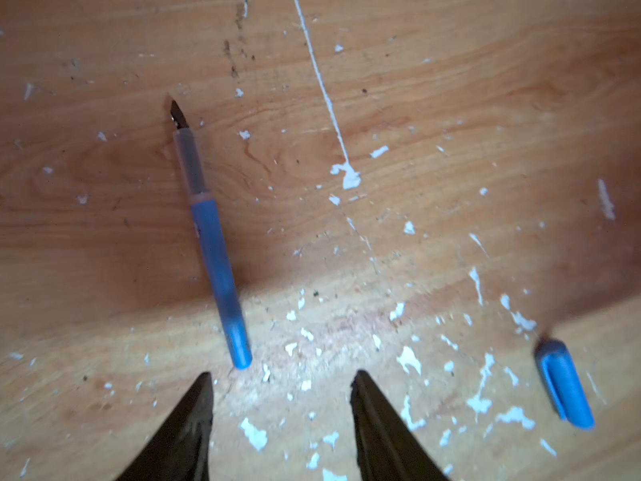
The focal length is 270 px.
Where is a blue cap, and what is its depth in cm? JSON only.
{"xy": [551, 356], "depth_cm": 16.8}
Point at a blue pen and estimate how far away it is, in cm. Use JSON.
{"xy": [201, 199], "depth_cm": 12.2}
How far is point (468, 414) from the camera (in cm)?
17.1
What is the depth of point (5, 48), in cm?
11.4
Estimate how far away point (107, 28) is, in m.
0.120
